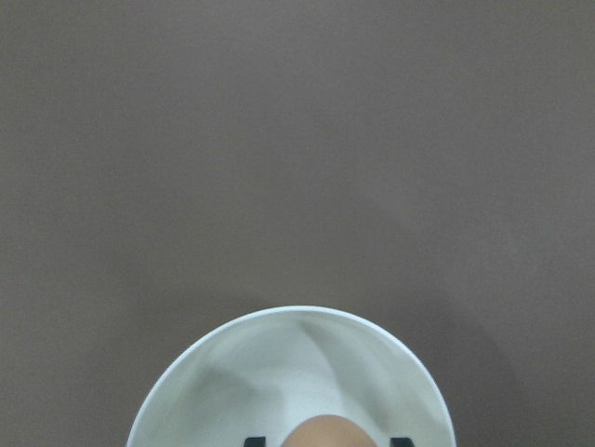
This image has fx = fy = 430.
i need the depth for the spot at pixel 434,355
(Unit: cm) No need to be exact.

About 21 centimetres from the camera.

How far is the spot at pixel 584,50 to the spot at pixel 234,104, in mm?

I get 180 millimetres.

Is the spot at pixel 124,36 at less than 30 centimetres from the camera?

Yes.

